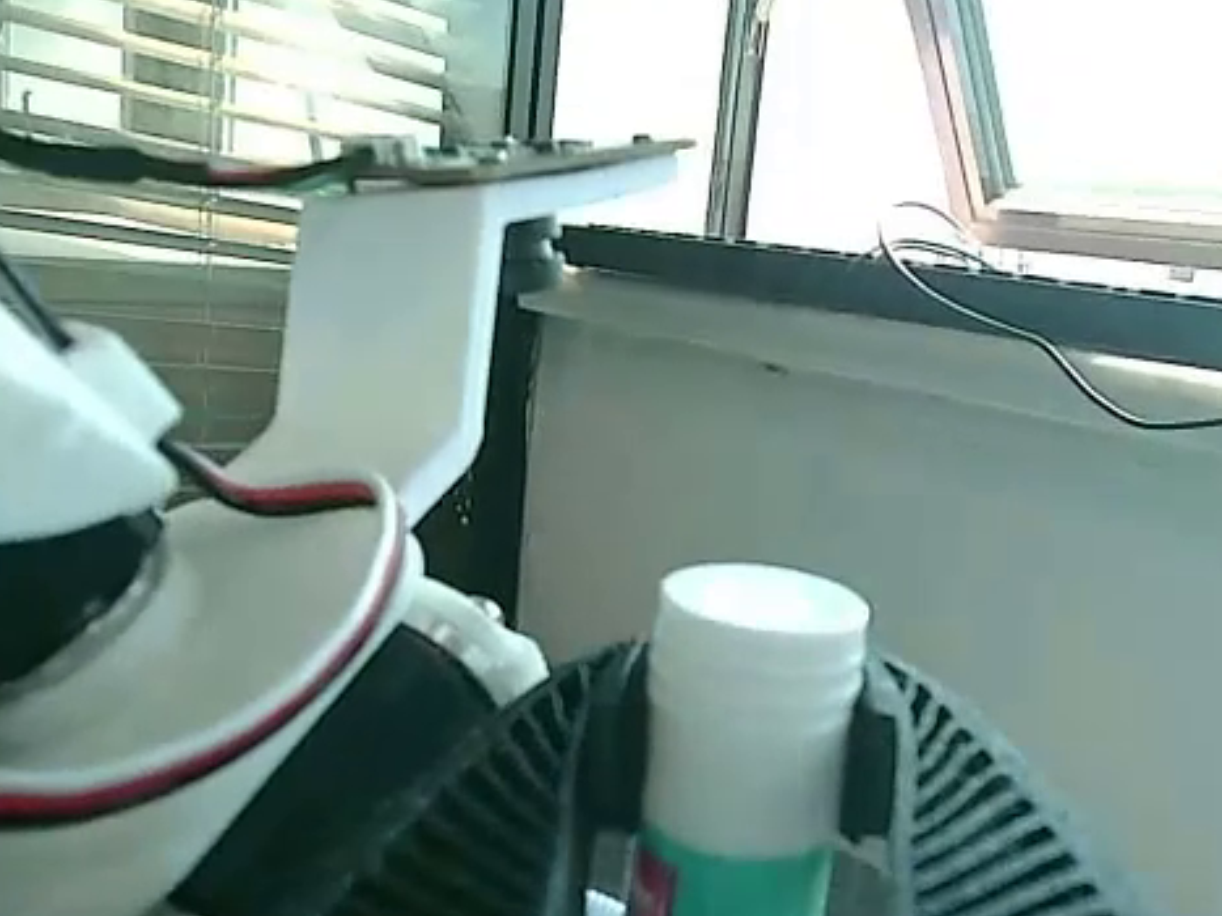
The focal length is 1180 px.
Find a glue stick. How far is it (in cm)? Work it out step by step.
Location: (752, 676)
Edge pixels: (641, 818), (833, 837)
Size in the image = √((833 - 641)² + (837 - 818)²) = 193 px
Real size ≈ 1.9 cm
Distance = focal length × real size / size in the image = 1180 × 1.9 / 193 = 11.6 cm
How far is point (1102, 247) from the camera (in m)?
0.961
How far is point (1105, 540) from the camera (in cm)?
49.0
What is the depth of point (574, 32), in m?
0.753
